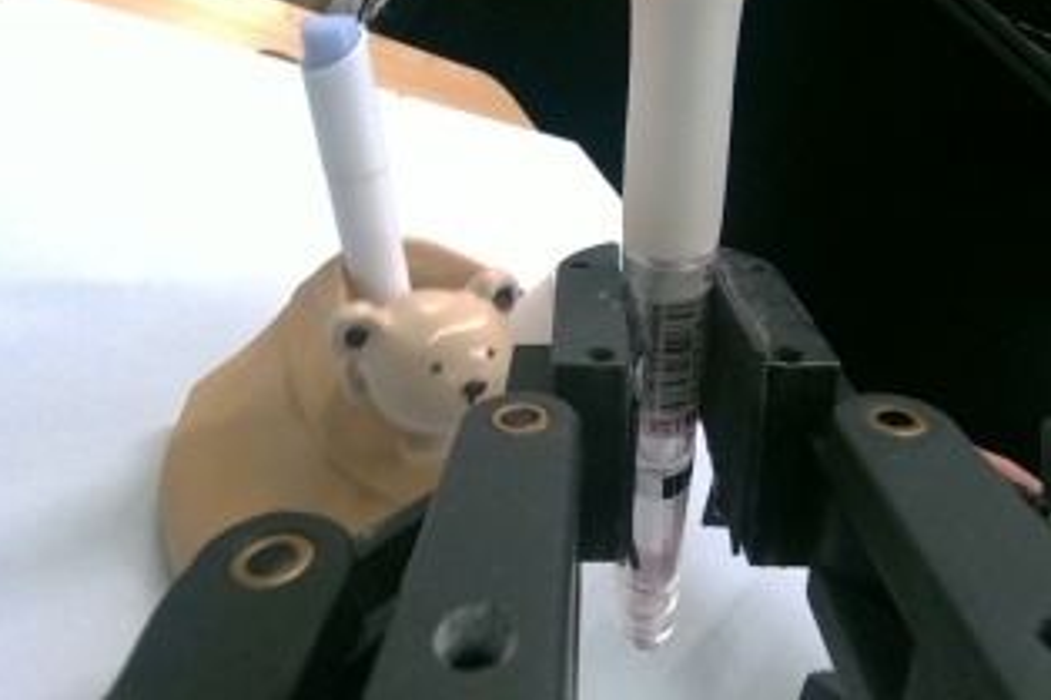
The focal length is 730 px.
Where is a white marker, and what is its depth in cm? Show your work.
Location: (353, 162)
Opposite edges: (324, 161), (387, 150)
Span in the image = sqrt((387 - 324)^2 + (161 - 150)^2) = 64 px
Actual span: about 1.2 cm
Distance from the camera = focal length * actual span / span in the image = 730 * 1.2 / 64 = 13.7 cm
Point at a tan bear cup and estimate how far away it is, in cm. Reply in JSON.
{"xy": [296, 400], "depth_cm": 14.7}
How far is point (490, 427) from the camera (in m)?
0.071
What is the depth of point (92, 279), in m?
0.204
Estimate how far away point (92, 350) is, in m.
0.190
